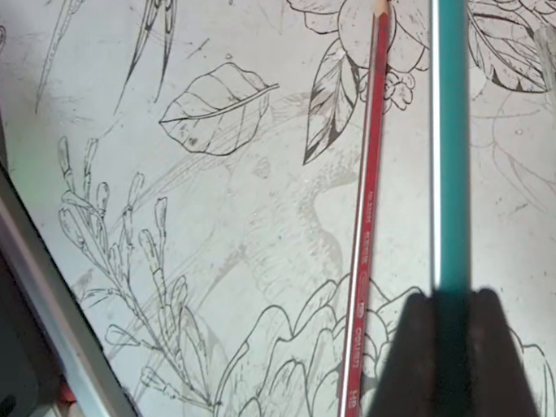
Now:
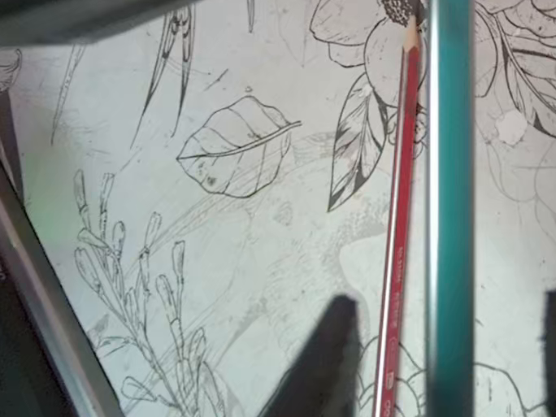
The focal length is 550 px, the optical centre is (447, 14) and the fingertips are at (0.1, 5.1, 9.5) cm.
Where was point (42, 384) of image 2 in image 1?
[27, 334]
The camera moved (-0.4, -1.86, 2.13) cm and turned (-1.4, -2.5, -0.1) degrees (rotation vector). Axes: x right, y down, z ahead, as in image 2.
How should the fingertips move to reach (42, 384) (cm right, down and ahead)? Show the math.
Match in image 1: (27, 334)
Lens distortion: small
Without the rotation = (27, 334) rotated by (1.4, 2.5, 0.1) degrees = (69, 306)
Parallax in y = 306 - 384 = -78 px
Pixels from centre = 306 - 14 = 292 px
Depth = (focal length * move down - pixels from centre * move ahead) / parallax = (550 * (-1.86) - 292 * 2.13) / (-78) = (-1023 - 621.96) / (-78) = -1644.96 / (-78) = 21.1 cm
Right of the camera: about -15.6 cm
Down from the camera: about 13.4 cm
From the fingertips = (right, down, depth) - fingertips = (-15.6, 13.4, 21.1) - (0.1, 5.1, 9.5) = (-15.7, 8.3, 11.6) cm
Between the fingers? no
